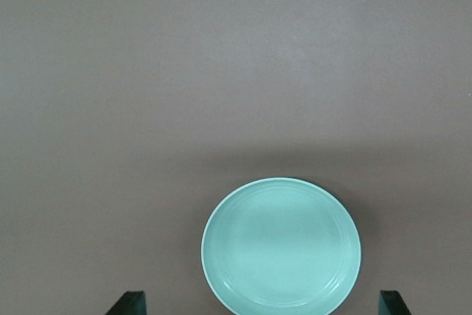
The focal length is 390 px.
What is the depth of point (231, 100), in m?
0.482
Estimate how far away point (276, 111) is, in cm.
48.3
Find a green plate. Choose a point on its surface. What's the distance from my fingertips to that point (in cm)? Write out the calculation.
Where the fingertips would meet: at (263, 299), depth ≈ 16.4 cm
Green plate: at (281, 253), depth ≈ 50.7 cm
Ahead = object depth - fingertip depth = 50.7 - 16.4 = 34.3 cm
Right of the fingertips ≈ 0.2 cm
Down from the fingertips ≈ 7.0 cm
Total distance = √(ahead² + right² + down²) = √(34.3² + 0.2² + 7.0²) = 35.0 cm
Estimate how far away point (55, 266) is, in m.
0.522
